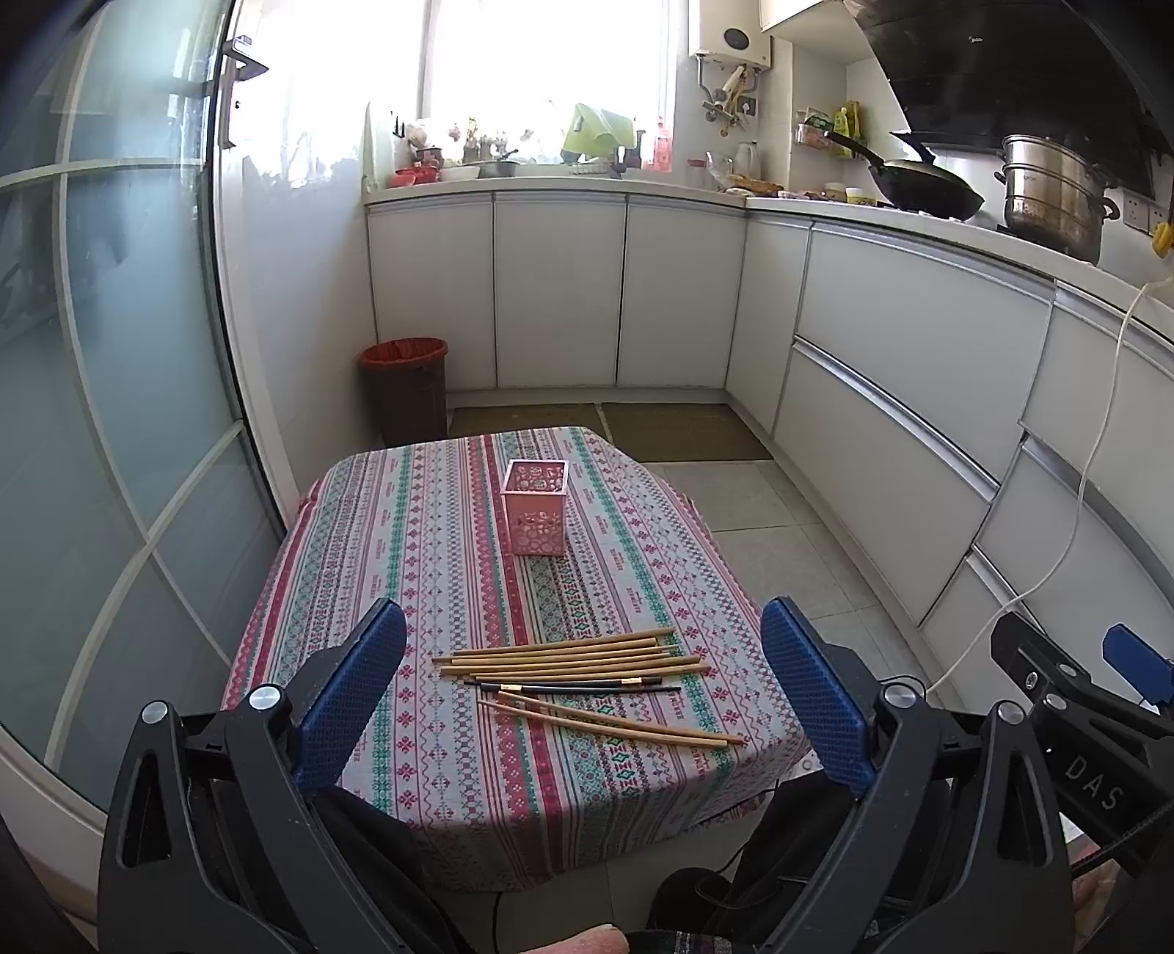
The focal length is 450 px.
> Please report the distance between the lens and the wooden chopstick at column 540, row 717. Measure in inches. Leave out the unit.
15.2
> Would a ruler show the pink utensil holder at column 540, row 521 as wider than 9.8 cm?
No
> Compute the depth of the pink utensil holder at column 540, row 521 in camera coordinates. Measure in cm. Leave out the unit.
55.0
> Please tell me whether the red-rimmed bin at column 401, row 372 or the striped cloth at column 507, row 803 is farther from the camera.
red-rimmed bin
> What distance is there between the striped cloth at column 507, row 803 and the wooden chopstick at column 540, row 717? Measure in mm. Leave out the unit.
95
